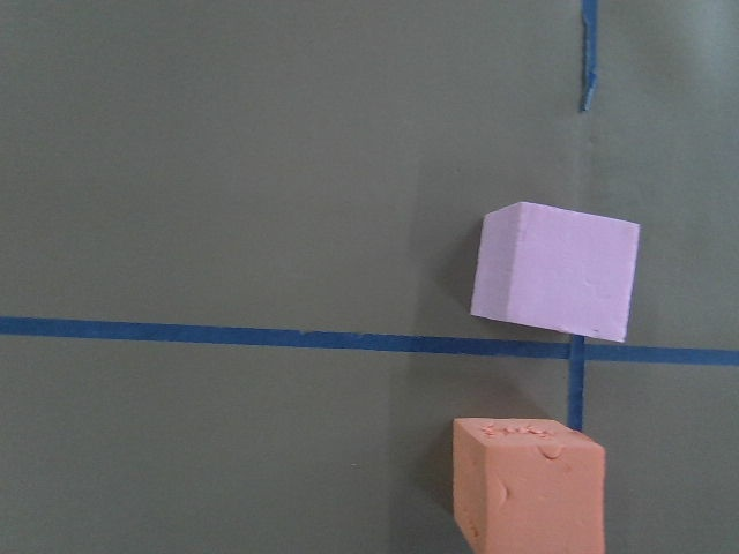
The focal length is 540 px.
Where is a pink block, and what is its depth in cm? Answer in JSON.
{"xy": [555, 268], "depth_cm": 26.3}
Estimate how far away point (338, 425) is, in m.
0.310
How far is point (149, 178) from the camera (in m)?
0.298
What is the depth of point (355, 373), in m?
0.312
